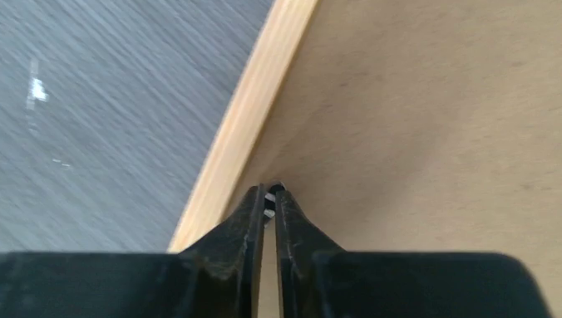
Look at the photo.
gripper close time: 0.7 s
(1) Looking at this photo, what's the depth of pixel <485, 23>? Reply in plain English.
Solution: From where the picture was taken, pixel <485, 23> is about 138 mm away.
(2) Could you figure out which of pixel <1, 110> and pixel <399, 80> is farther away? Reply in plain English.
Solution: Seen from the camera, of pixel <1, 110> and pixel <399, 80> the further one is pixel <1, 110>.
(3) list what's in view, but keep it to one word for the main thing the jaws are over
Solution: Board
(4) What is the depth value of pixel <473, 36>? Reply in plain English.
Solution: In camera coordinates, pixel <473, 36> has a depth of 139 mm.
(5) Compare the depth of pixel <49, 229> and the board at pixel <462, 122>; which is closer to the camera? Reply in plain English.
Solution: From the camera's viewpoint, the closer of pixel <49, 229> and the board at pixel <462, 122> is the board at pixel <462, 122>.
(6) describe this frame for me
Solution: A black gripper points down at a flat tan surface with a pale wood-coloured strip along its edge, next to a grey streaky surface.
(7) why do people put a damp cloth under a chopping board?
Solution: It stops the board from sliding around while you cut.
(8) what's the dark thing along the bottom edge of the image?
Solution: The gripper's black jaws
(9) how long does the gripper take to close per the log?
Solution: The gripper takes 0.7 s to close.
